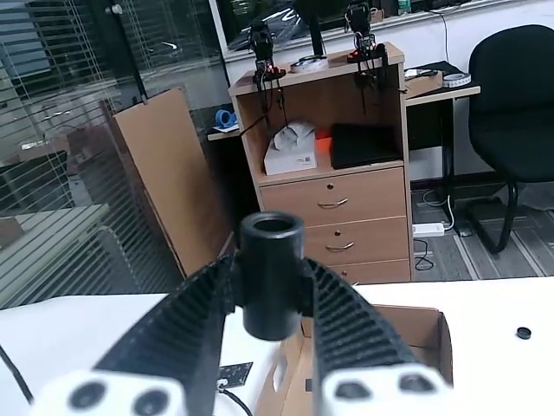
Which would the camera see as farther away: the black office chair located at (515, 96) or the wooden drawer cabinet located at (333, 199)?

the black office chair

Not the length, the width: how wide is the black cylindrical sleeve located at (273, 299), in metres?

0.020 metres

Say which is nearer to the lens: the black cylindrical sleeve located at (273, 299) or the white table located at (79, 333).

the black cylindrical sleeve

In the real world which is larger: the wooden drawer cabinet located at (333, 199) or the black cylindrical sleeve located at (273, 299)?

the wooden drawer cabinet

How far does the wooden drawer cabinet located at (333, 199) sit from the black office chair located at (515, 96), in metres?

1.436 metres

